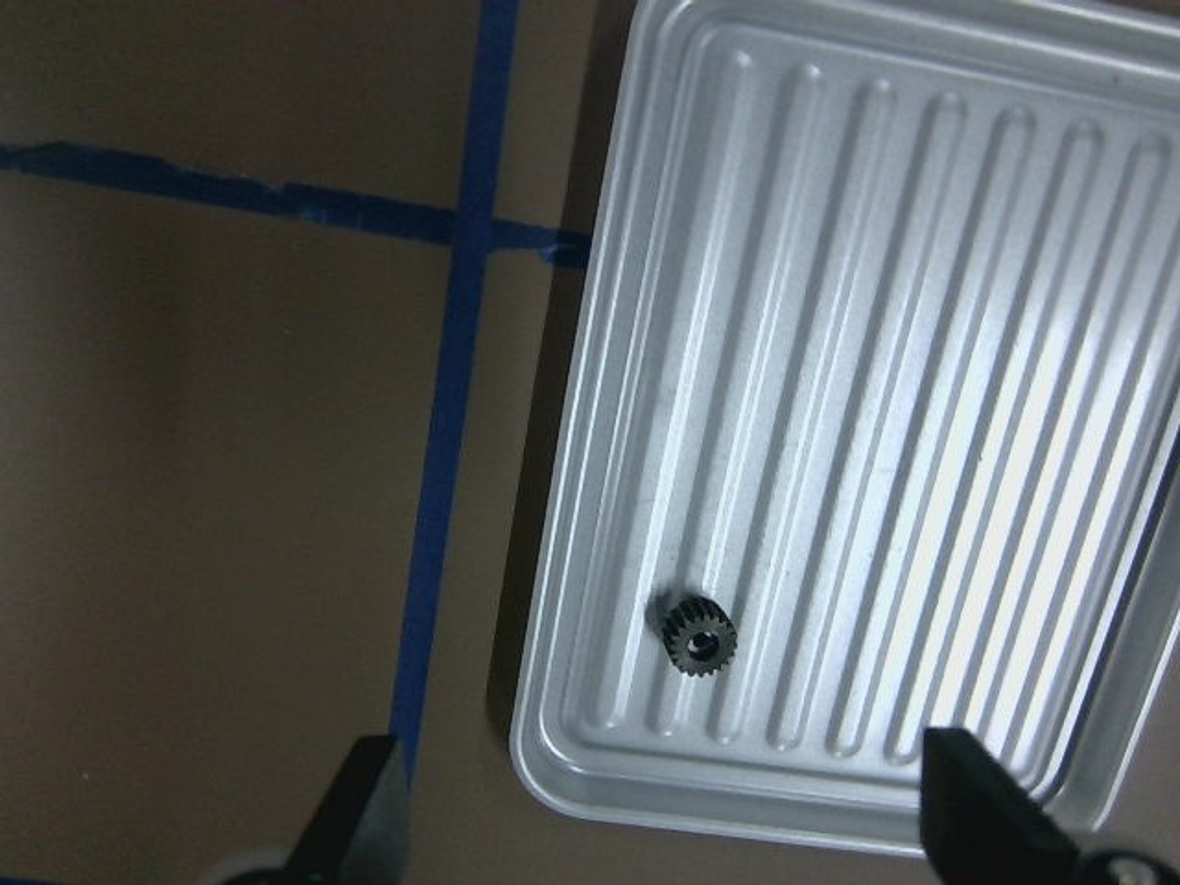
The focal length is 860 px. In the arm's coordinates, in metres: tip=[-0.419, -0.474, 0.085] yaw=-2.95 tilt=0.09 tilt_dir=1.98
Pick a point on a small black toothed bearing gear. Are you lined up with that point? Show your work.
Small black toothed bearing gear: pixel (697, 627)
Where the gripper would land: (626, 565)
Gap right in the image ≈ 0.020 m
Gap up in the image ≈ -0.015 m
Image right, in the arm's axes = (cos(yaw), sin(yaw)) = (cos(-2.95), sin(-2.95)) = (-0.982, -0.190)
Image up, in the arm's axes = (-sin(yaw), cos(yaw)) = (0.190, -0.982)
Move = gap right × image right + gap up × image up = 0.020 × (-0.982, -0.190) + (-0.015) × (0.190, -0.982) = (-0.022, 0.011) m
Goal = tip + move = (-0.419, -0.474) + (-0.022, 0.011) = (-0.441, -0.463) m
Distance to move = √((-0.022)² + 0.011²) = 0.025 m
Lined up (within 0.02 m)? 0.025 ≥ 0.02, so no
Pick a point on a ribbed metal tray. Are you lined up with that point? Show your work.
Ribbed metal tray: pixel (871, 401)
Where the gripper would land: (626, 565)
Gap right in the image ≈ 0.072 m
Gap up in the image ≈ 0.049 m
Image right, in the arm's axes = (cos(yaw), sin(yaw)) = (cos(-2.95), sin(-2.95)) = (-0.982, -0.190)
Image up, in the arm's axes = (-sin(yaw), cos(yaw)) = (0.190, -0.982)
Move = gap right × image right + gap up × image up = 0.072 × (-0.982, -0.190) + 0.049 × (0.190, -0.982) = (-0.061, -0.062) m
Goal = tip + move = (-0.419, -0.474) + (-0.061, -0.062) = (-0.480, -0.536) m
Distance to move = √((-0.061)² + (-0.062)²) = 0.087 m
Lined up (within 0.02 m)? 0.087 ≥ 0.02, so no
